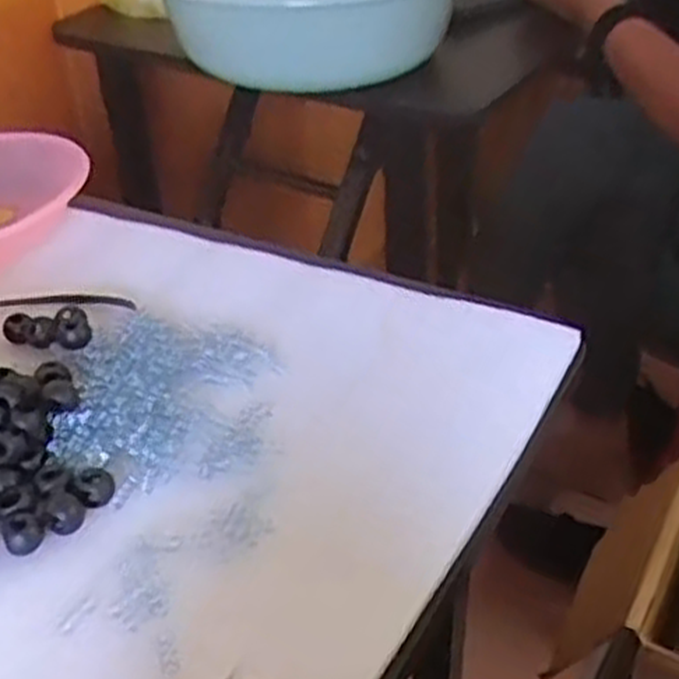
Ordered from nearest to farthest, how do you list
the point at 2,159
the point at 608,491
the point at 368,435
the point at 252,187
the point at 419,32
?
the point at 368,435, the point at 2,159, the point at 419,32, the point at 252,187, the point at 608,491

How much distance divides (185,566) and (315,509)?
62 mm

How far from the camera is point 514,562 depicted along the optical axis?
1326mm

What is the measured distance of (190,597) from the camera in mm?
378

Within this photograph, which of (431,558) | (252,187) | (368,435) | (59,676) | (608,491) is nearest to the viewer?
(59,676)

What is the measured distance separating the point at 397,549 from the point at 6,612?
0.525ft

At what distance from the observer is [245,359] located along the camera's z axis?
492mm

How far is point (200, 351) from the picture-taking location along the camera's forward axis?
0.50 m

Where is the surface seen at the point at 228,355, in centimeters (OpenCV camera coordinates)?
(-5.7, 0.8, 49.7)

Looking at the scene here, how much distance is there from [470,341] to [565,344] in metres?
0.05

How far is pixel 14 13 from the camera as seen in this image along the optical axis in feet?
3.09

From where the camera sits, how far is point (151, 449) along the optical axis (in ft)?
1.46

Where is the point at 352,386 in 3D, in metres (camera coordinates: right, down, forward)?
(0.007, 0.024, 0.493)

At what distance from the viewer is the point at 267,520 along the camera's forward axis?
0.41 meters

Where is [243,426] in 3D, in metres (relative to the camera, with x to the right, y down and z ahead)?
(-0.045, 0.042, 0.458)

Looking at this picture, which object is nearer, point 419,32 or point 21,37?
point 419,32

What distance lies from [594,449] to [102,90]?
1.03 m

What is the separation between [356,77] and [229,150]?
218 millimetres

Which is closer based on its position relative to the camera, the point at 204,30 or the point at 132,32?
the point at 204,30

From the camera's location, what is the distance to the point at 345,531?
41.3 cm

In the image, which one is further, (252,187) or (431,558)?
(252,187)

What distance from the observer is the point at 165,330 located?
51.2 centimetres

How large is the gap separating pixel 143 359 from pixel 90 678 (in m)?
0.18
